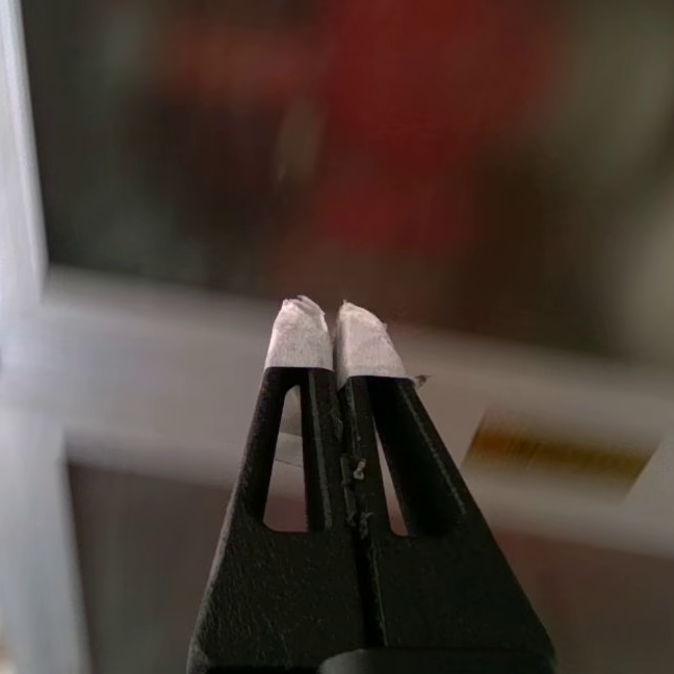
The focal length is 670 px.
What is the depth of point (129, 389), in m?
0.370
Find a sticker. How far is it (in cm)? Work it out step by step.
Location: (516, 446)
Edge pixels: (472, 439), (647, 464)
Apparent size = sqrt((647 - 472)^2 + (464 - 439)^2) = 177 px
Real size ≈ 9.7 cm
Depth = focal length * real size / apparent size = 670 * 9.7 / 177 = 36.7 cm
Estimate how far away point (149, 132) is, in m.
0.292
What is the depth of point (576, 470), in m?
0.378
